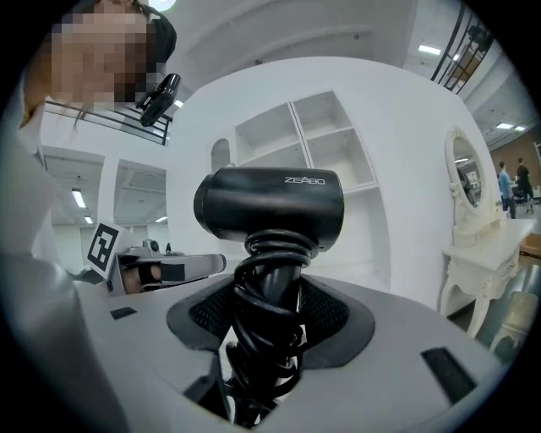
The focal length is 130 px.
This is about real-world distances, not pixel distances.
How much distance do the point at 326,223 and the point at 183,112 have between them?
293.0cm

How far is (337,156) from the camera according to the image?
764mm

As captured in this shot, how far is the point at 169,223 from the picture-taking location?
1605 millimetres

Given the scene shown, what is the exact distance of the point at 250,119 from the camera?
2.481ft

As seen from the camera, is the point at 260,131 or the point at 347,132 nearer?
the point at 347,132

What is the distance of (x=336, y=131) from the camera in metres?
0.549

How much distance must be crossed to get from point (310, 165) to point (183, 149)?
1.840m

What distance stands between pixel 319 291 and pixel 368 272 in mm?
889

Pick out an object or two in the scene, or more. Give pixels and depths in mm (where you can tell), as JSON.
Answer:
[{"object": "barrel", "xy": [271, 208], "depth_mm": 100}, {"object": "black cord", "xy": [265, 308]}]

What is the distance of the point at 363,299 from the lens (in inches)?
2.25

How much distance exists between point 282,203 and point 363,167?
0.706m

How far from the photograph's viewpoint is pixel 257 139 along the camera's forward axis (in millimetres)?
964

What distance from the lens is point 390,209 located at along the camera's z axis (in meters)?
0.459

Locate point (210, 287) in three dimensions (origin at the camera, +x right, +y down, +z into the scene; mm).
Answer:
(-42, 51, 77)

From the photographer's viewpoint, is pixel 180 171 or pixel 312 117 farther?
pixel 180 171

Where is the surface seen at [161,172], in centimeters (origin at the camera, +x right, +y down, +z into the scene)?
(-187.6, -71.6, 174.8)

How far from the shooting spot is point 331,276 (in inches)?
29.64
